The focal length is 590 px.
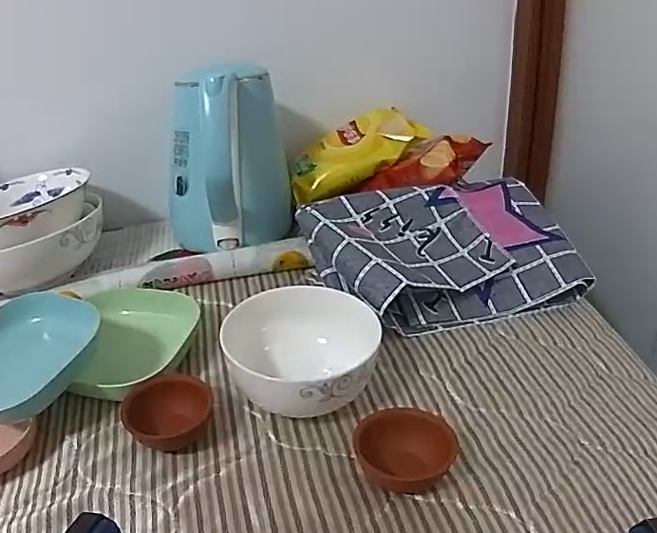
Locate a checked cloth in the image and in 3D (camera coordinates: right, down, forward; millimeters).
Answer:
(443, 257), at (115, -10, 581)

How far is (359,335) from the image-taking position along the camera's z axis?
458 millimetres

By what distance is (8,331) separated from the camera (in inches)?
18.86

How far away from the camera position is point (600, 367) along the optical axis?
0.483m

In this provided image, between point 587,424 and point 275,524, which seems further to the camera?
point 587,424

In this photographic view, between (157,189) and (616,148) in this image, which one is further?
(157,189)

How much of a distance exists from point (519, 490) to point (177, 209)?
470mm

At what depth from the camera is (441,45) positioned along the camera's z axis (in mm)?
764

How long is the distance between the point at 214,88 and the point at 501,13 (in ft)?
1.483

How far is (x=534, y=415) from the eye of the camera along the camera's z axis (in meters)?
0.432

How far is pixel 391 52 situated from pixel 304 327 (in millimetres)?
446

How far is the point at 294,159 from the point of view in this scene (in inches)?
31.01

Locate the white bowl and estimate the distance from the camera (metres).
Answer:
(301,349), 0.479 metres

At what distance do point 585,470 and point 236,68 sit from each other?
0.526 m

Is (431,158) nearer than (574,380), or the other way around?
(574,380)

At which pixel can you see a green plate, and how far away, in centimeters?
(140,340), 53.2 centimeters

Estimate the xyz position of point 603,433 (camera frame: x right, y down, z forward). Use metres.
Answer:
(0.215, 0.127, 0.409)

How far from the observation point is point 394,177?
684 millimetres

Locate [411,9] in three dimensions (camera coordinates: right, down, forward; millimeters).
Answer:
(104, -351, 731)

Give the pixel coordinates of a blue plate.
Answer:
[21, 354]

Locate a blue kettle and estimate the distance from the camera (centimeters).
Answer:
(230, 157), 55.7 centimeters

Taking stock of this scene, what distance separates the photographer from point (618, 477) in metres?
0.368
